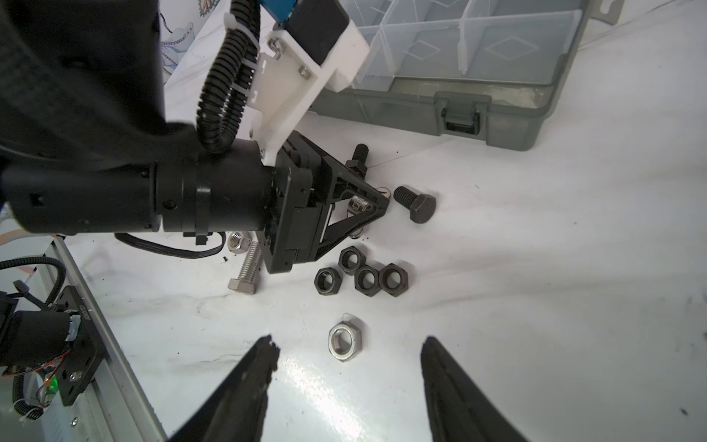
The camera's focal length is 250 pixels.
Which is the closer of the two, pixel (x=176, y=76) or pixel (x=359, y=103)?
pixel (x=359, y=103)

What distance separates the silver screw at (x=247, y=268) from the camera (cm)?
25.2

Okay, pixel (x=242, y=190) versus the silver nut at (x=344, y=343): which one's closer to the camera?
pixel (x=242, y=190)

Estimate the real-world distance between the silver screw at (x=247, y=268) and pixel (x=305, y=256). Measure in cm.
11.9

Work out whether pixel (x=313, y=53) or pixel (x=305, y=256) is the more distant one.
pixel (x=305, y=256)

the depth at pixel (x=470, y=138) (cm)?
20.9

Say the depth of pixel (x=529, y=76). Measure in cm.
20.0

